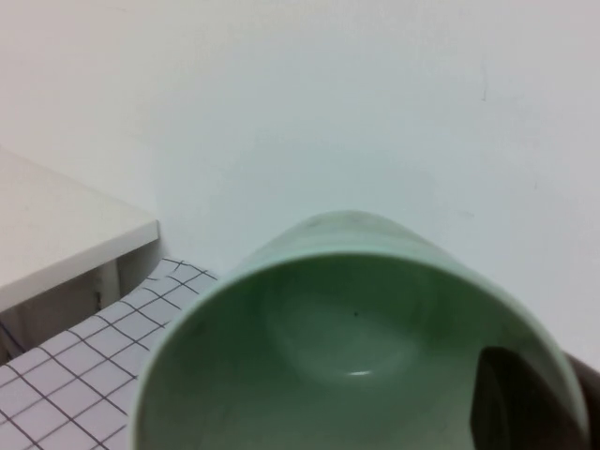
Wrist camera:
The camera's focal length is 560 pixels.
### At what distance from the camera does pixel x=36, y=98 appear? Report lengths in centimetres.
88.1 cm

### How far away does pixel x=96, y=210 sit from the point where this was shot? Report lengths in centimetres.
88.7 cm

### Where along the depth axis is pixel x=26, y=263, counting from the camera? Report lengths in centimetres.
75.2 cm

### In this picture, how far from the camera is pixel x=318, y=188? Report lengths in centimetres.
62.7 cm

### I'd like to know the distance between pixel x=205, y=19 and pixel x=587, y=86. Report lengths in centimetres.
38.6 cm

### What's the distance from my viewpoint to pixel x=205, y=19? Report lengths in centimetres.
61.6 cm

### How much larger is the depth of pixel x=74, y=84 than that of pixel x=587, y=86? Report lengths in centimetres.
38.1 cm

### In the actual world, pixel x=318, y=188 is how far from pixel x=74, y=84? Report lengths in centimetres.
41.4 cm

